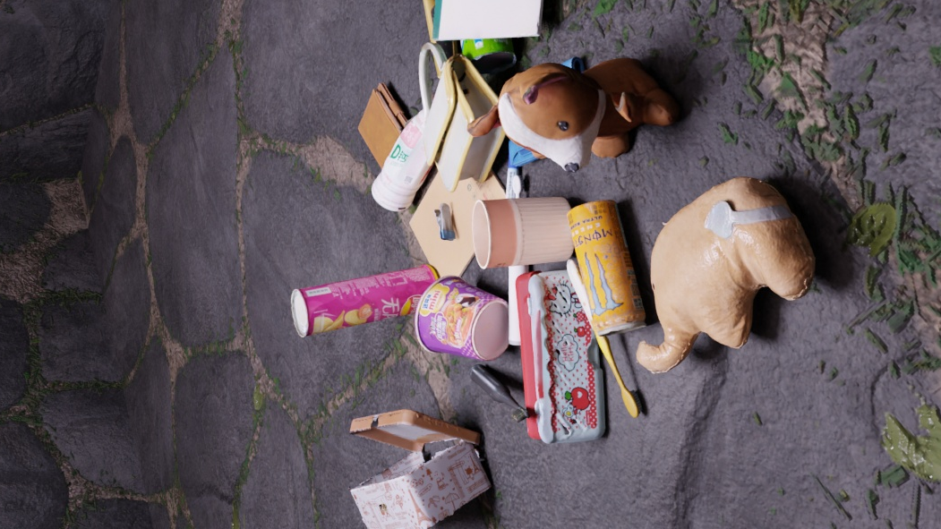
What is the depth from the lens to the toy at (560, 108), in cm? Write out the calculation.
Edge pixels: (470, 135), (650, 74)
Real span across the line of sight: about 19.7 cm
Apparent span = sqrt((650 - 470)^2 + (135 - 74)^2) = 190 px
Focal length: about 820 px
Depth = focal length * real span / apparent span = 820 * 19.7 / 190 = 85.0 cm
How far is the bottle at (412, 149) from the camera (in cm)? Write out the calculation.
Edge pixels: (440, 87), (377, 204)
Real span across the line of sight: about 20.0 cm
Apparent span = sqrt((440 - 377)^2 + (204 - 87)^2) = 133 px
Depth = focal length * real span / apparent span = 820 * 20.0 / 133 = 123.3 cm
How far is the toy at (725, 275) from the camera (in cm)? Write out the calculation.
Edge pixels: (735, 177), (735, 348)
Real span across the line of sight: about 16.6 cm
Apparent span = 348 - 177 = 171 px
Depth = focal length * real span / apparent span = 820 * 16.6 / 171 = 79.6 cm
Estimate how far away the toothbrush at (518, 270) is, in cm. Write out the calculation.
Edge pixels: (516, 167), (518, 345)
Real span across the line of sight: about 23.1 cm
Apparent span = sqrt((518 - 516)^2 + (345 - 167)^2) = 178 px
Depth = focal length * real span / apparent span = 820 * 23.1 / 178 = 106.4 cm
